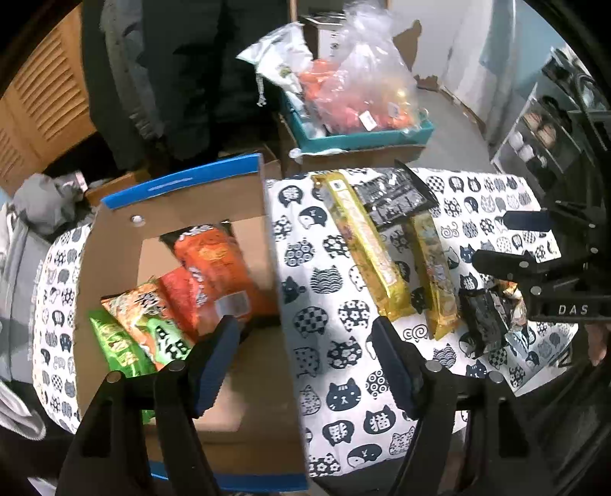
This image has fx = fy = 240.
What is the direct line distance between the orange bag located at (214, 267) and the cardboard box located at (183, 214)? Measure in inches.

Approx. 5.0 in

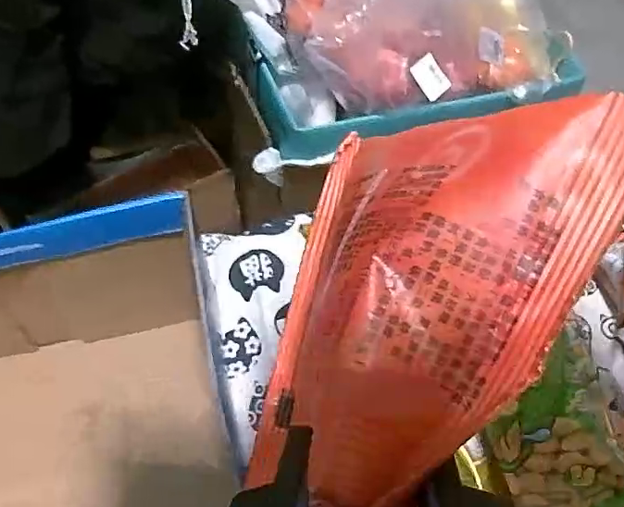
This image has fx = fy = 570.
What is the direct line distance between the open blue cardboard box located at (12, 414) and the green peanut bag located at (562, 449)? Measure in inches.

Approx. 12.7 in

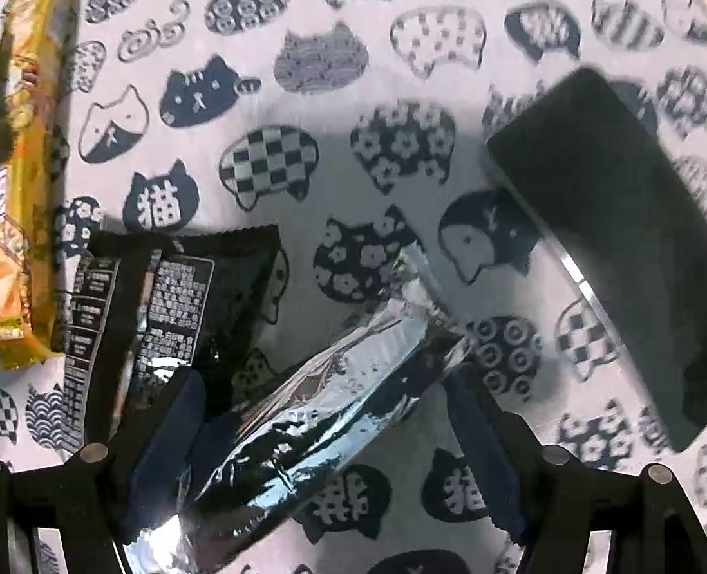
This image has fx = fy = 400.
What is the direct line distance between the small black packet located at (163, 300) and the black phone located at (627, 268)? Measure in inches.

Approx. 6.6 in

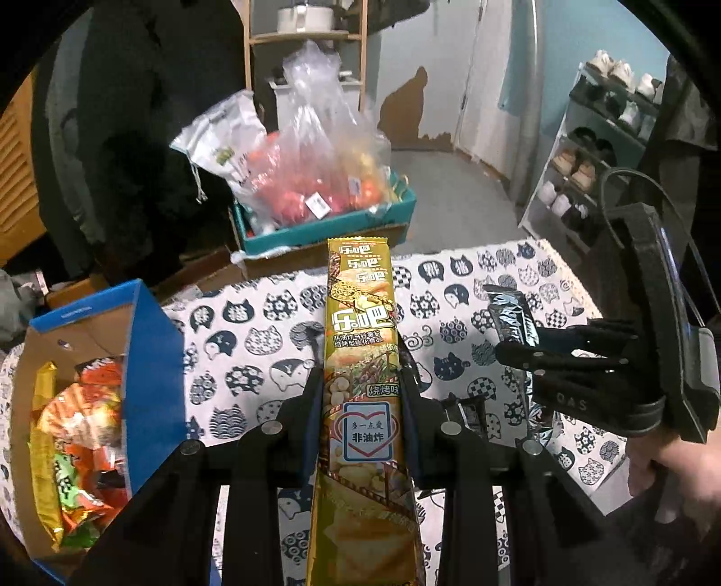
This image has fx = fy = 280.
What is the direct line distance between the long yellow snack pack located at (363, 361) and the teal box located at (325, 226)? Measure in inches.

Approx. 15.3 in

